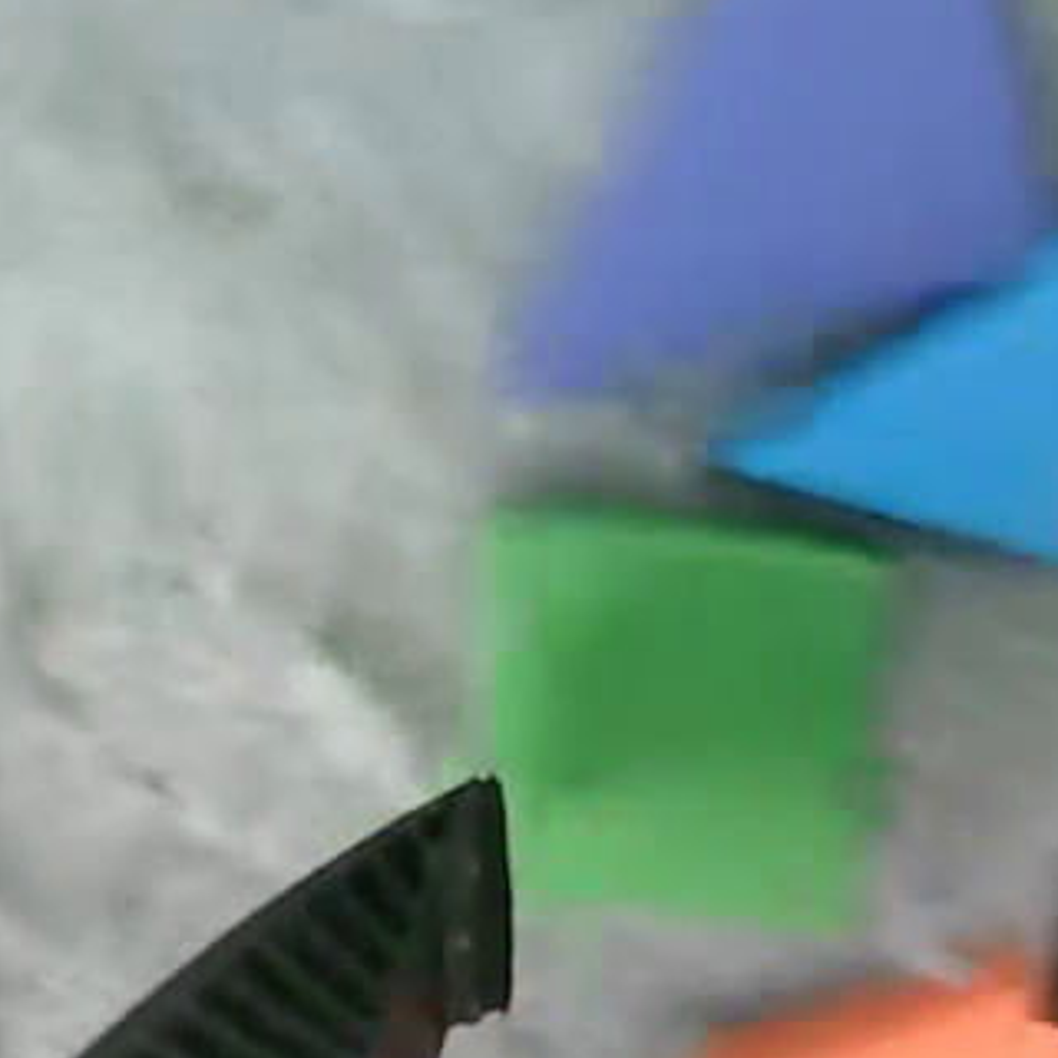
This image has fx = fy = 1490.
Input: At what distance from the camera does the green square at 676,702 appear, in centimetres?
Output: Depth: 13.2 centimetres.
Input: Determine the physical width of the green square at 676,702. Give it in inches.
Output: Roughly 1.4 inches.
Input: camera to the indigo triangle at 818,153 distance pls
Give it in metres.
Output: Approximately 0.122 metres.
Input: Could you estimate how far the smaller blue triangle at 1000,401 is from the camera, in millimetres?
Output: Roughly 127 millimetres.
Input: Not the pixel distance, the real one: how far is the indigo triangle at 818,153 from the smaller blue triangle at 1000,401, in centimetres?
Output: My estimate is 2.6 centimetres.
